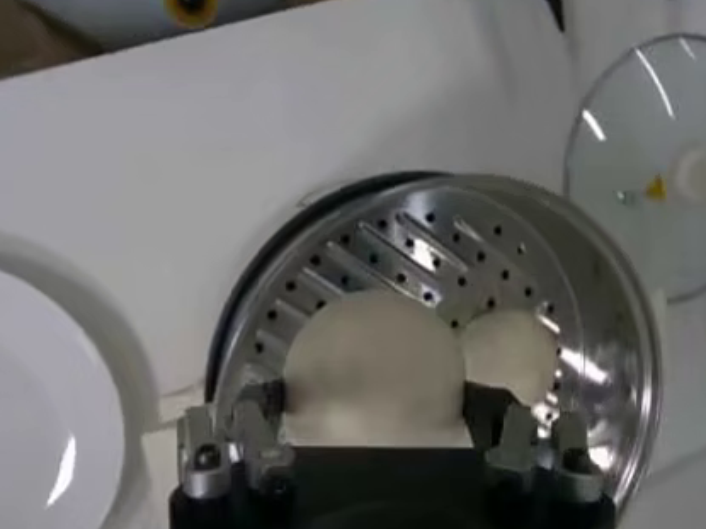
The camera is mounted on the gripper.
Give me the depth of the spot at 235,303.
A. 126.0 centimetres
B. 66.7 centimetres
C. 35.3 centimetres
C
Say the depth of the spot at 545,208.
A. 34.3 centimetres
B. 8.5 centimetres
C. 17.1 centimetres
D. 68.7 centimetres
A
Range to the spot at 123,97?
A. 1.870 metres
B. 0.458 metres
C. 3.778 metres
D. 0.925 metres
B
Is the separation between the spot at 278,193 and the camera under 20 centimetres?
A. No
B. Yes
A
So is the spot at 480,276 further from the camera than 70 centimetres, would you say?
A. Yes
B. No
B
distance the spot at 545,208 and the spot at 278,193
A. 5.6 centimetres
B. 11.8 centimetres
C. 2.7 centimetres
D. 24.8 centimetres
D
